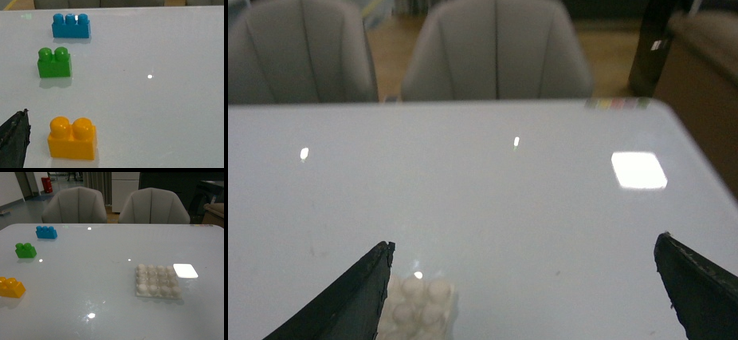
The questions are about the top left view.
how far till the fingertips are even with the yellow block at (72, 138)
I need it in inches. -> 7.2 inches.
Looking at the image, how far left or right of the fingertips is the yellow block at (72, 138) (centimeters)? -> Left 5.6 centimeters.
